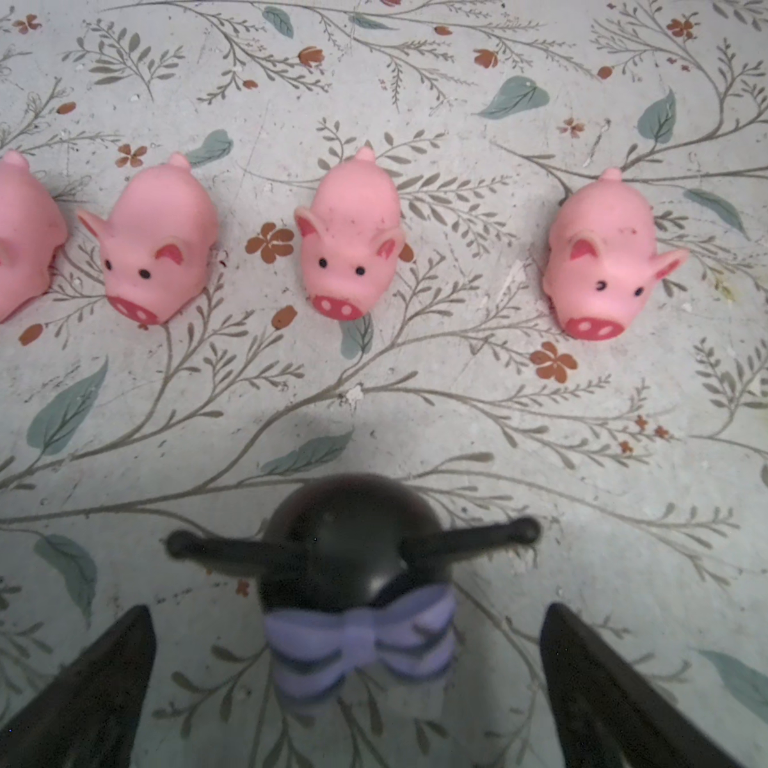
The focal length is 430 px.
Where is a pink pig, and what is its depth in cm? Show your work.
Position in the image: (608, 265)
Opposite edges: (558, 212), (643, 307)
Apparent span = √((643 − 558)² + (307 − 212)²) = 127 px
Real span ≈ 3.8 cm
Distance = focal length × real span ÷ apparent span = 430 × 3.8 ÷ 127 = 12.9 cm
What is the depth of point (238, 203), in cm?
16.2
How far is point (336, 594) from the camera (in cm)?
7.1
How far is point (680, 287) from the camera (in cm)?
15.3
